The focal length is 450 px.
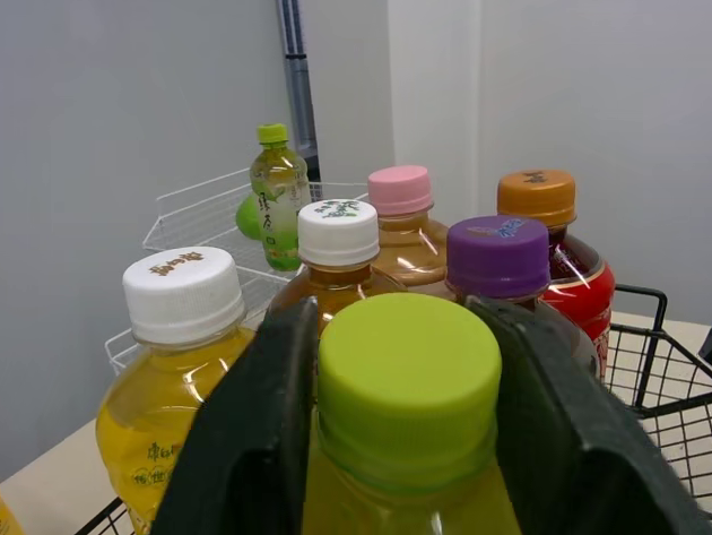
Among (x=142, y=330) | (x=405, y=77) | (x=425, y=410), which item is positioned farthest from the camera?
(x=405, y=77)

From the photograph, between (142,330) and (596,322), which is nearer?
(142,330)

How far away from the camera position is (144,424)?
12.5 cm

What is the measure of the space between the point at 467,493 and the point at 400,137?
2.822 ft

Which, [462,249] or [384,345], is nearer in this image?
[384,345]

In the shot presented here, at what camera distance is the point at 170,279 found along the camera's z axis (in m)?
0.11

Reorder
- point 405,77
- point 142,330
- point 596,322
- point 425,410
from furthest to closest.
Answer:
point 405,77, point 596,322, point 142,330, point 425,410

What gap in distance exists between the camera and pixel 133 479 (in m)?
0.13

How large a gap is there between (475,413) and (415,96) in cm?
90.7

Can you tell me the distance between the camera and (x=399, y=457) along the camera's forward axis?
71mm

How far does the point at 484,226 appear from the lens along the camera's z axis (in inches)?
5.08

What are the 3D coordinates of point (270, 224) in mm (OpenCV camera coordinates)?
(-90, -45, 469)

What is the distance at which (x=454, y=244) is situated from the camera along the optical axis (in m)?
0.12

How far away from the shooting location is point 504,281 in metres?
0.12

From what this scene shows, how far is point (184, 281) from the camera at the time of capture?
113 millimetres

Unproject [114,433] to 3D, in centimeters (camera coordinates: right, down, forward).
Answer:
(-7.2, 4.9, 13.0)

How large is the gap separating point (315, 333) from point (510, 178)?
12.6 cm

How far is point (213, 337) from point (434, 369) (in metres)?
0.07

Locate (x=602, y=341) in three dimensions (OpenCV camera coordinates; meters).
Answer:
(0.101, 0.030, 0.180)

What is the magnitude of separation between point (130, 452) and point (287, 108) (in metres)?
0.92

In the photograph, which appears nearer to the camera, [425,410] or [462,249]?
[425,410]

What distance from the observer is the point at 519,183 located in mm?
172

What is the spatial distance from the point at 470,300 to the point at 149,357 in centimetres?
9.3
